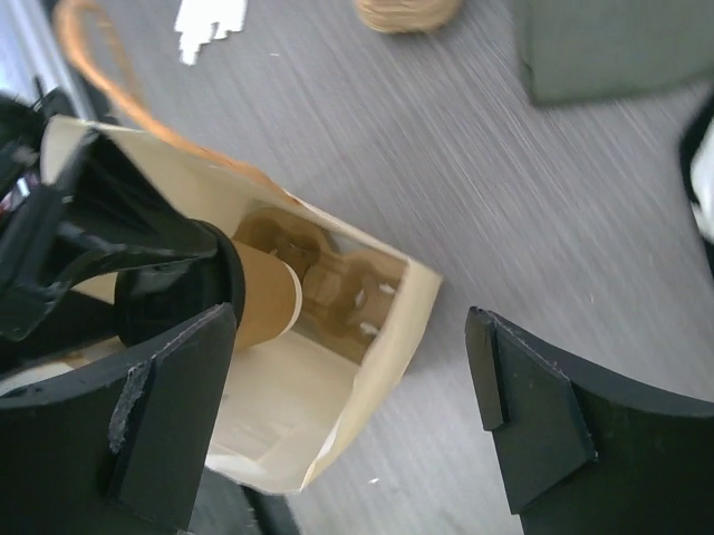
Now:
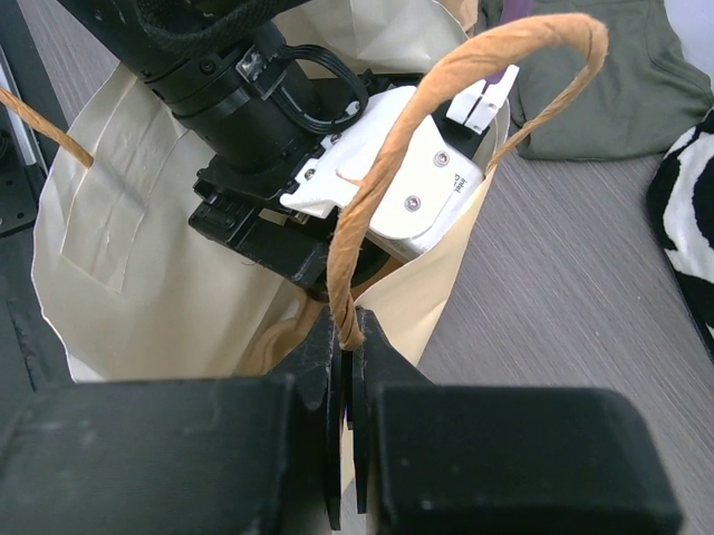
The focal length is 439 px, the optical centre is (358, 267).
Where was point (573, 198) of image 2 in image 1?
[588, 148]
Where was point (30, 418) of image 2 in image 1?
on the gripper
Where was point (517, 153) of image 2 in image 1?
[526, 100]
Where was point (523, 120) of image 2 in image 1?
[531, 62]
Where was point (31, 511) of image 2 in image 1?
on the gripper
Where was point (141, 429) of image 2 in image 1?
on the gripper
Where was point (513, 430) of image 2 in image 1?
on the gripper
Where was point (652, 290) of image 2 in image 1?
[668, 251]
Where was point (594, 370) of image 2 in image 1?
[582, 336]
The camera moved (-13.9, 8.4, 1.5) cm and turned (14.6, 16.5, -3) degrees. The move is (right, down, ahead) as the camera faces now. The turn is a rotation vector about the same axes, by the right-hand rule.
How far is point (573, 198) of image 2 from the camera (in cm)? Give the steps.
Match in image 1: (588, 148)
Lens distortion: small
Corrected for the turn = (588, 148) rotated by (-14.6, -16.5, 3) degrees = (442, 277)
Parallax in x = 442 − 573 = -131 px
Pixels from centre = 442 − 358 = 84 px
Depth = (focal length × move right − pixels from centre × move ahead) / parallax = (439 × (-13.9) − 84 × 1.5) / (-131) = (-6102.1 − 126) / (-131) = -6228.1 / (-131) = 47.5 cm
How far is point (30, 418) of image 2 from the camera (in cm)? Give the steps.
Match in image 1: it moves with the camera, so can't triangulate
Depth by eye ≈ 3.4 cm
